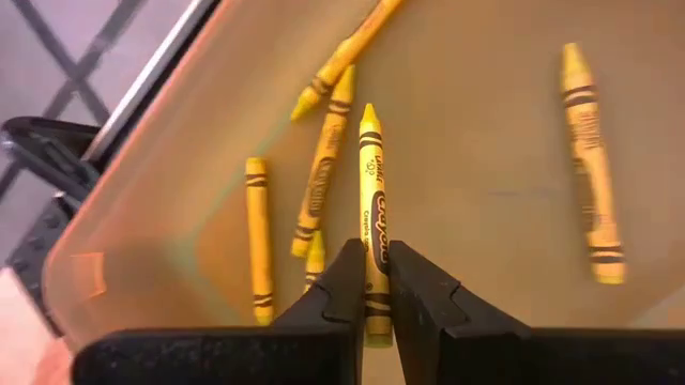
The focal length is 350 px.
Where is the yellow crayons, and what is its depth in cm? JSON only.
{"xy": [583, 160], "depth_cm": 13.3}
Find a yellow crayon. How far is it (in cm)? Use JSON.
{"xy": [371, 203], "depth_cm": 10.6}
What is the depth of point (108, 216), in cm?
13.8
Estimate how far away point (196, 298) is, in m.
0.174
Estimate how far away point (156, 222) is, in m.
0.162
